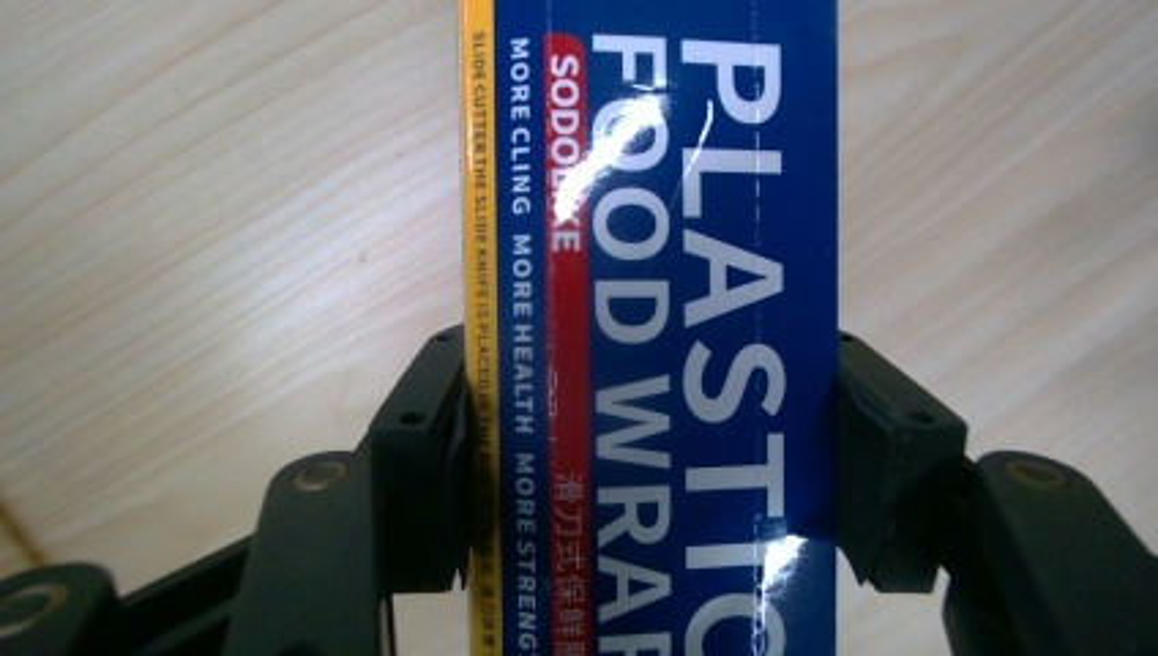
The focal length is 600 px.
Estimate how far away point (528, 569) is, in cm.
8.4
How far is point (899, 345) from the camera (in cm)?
22.5
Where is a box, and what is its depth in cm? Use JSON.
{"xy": [648, 107], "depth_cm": 8.2}
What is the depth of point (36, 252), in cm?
18.6
